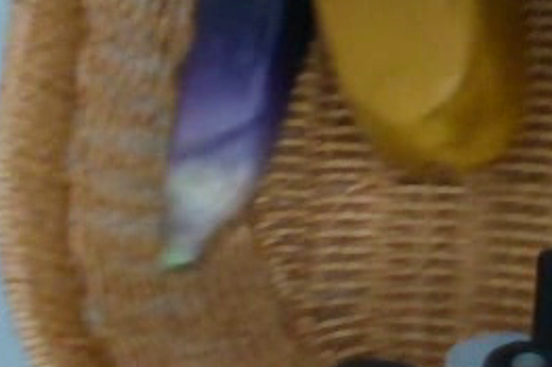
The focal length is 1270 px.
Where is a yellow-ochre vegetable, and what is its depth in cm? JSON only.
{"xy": [416, 17], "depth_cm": 33.7}
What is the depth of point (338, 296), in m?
0.39
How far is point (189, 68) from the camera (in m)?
0.38
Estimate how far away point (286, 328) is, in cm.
38.2
